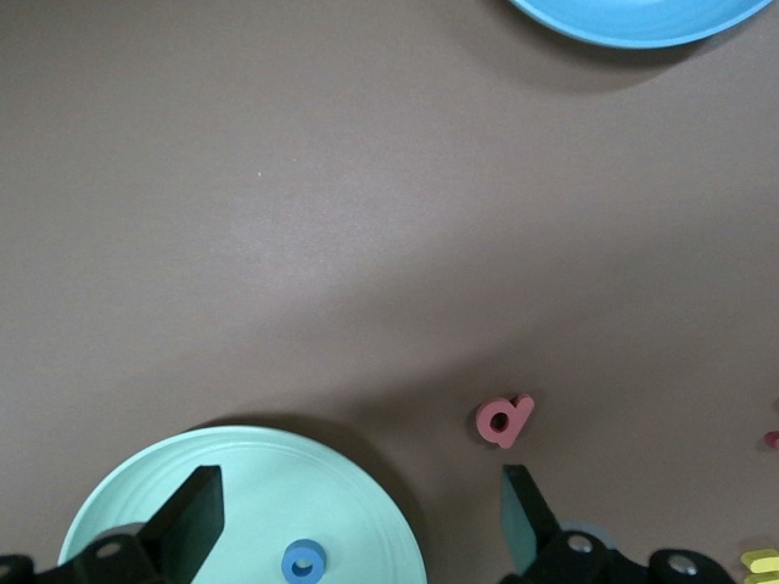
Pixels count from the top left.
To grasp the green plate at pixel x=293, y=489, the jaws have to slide left.
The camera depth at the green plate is twenty-six centimetres.
